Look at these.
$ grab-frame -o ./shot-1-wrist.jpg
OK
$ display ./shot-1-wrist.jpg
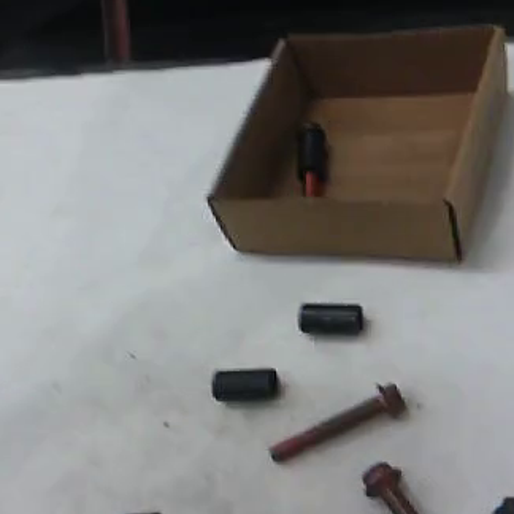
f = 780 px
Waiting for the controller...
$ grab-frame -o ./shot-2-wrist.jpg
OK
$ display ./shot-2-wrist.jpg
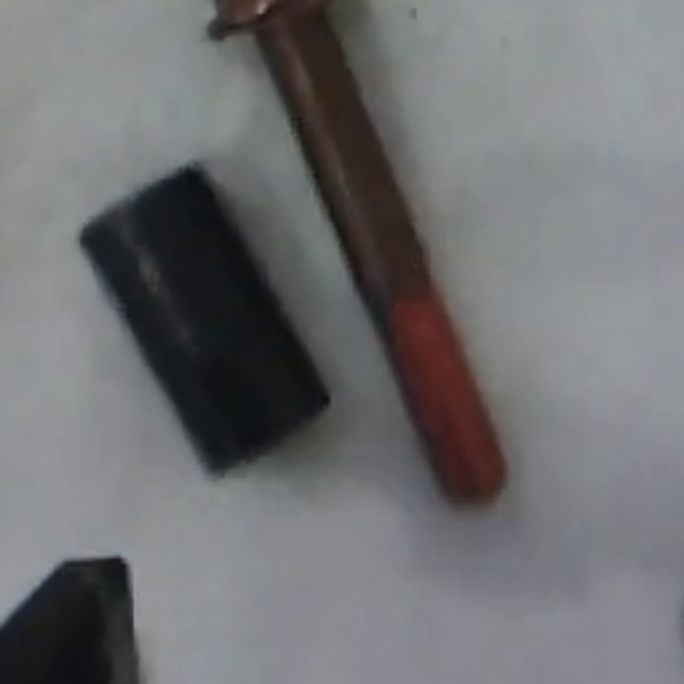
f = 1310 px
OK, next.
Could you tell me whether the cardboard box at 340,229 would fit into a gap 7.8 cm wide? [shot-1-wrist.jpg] Nope.
